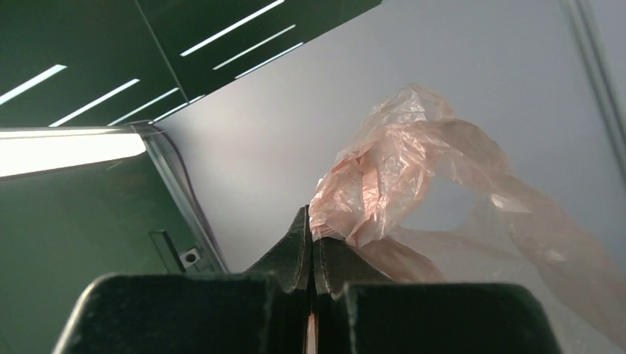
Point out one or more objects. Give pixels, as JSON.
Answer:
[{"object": "bag", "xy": [384, 178]}]

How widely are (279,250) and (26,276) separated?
62.6cm

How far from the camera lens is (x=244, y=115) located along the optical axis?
2.640 feet

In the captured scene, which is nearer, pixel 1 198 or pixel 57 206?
pixel 1 198

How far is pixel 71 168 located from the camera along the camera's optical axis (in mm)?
554

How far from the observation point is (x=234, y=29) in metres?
1.439

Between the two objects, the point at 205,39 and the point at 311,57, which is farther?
the point at 205,39

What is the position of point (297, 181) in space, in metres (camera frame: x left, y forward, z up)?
(0.048, 0.825, -0.010)

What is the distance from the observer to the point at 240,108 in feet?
2.633

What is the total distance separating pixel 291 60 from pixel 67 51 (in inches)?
36.33

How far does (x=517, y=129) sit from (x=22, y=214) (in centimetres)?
101.8

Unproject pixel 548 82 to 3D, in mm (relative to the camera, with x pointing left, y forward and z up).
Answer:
(-544, 734, 220)

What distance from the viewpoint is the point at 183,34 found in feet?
4.484

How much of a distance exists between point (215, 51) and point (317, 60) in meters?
0.892

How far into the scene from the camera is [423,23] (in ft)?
2.399

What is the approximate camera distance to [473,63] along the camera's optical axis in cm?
73.8

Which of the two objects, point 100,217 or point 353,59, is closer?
point 100,217

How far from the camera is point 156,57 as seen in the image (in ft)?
4.262
